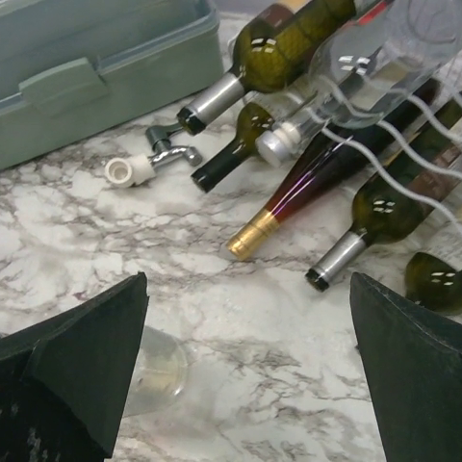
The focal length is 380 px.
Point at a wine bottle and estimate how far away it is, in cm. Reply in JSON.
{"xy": [274, 47], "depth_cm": 36.3}
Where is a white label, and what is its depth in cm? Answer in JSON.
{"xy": [448, 245], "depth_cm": 36.3}
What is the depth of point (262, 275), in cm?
45.8
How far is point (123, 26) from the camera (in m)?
0.44
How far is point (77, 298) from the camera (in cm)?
47.9
